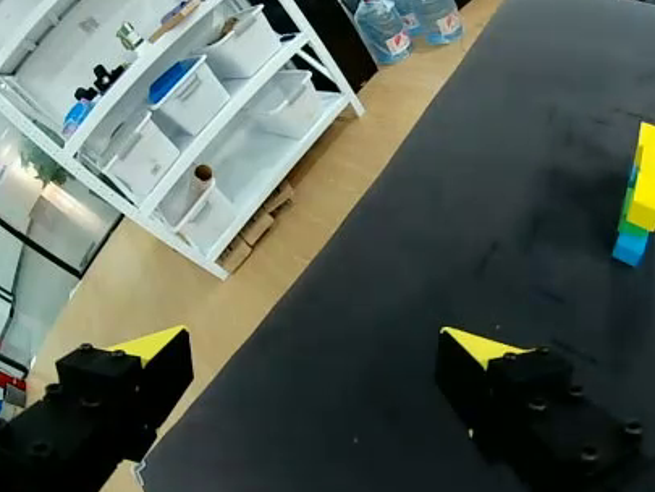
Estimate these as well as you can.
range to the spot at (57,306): 2.4 m.
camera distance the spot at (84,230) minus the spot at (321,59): 1.0 m.
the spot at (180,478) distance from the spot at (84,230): 2.9 m.
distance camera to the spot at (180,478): 0.3 m.
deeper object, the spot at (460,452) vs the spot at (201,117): The spot at (201,117).
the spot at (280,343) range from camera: 0.4 m.
